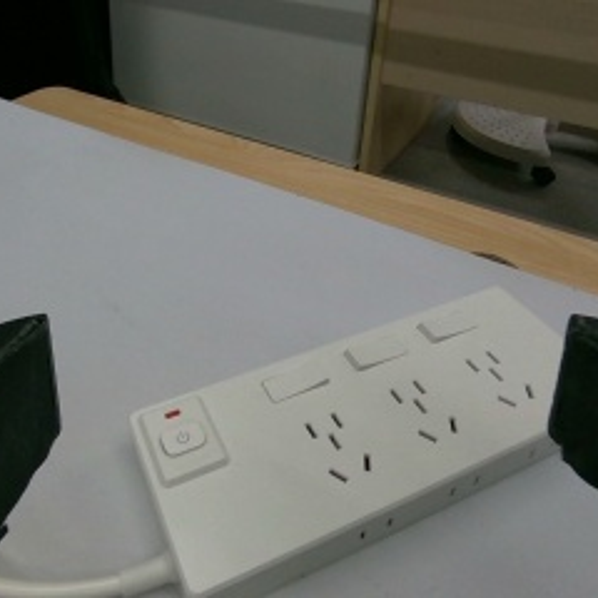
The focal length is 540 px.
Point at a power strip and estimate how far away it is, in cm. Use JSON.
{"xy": [360, 434], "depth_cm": 22.9}
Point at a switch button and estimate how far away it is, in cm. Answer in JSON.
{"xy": [185, 439], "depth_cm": 22.7}
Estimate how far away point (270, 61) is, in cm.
153.5
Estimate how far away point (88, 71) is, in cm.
142.5
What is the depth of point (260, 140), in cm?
171.4
